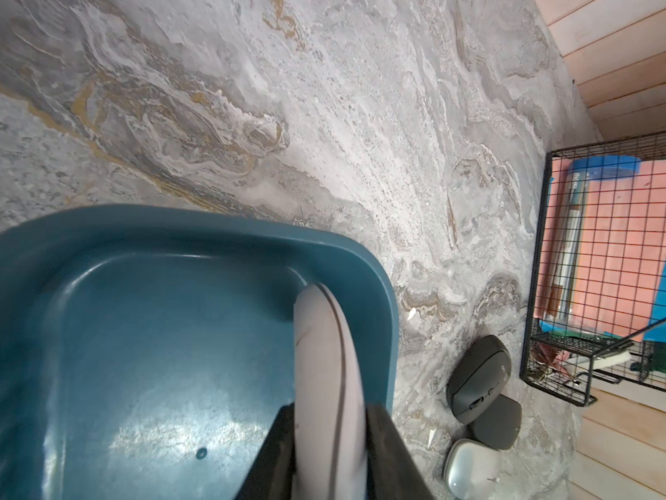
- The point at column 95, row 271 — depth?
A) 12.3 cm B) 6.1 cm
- A)
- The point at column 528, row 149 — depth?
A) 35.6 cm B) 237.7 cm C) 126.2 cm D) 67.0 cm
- A)
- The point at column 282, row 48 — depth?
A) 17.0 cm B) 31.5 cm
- A)
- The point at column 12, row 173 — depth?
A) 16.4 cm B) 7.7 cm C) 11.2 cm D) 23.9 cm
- C)
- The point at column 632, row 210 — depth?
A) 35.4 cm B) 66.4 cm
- A)
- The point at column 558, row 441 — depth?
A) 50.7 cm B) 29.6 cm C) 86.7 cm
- A)
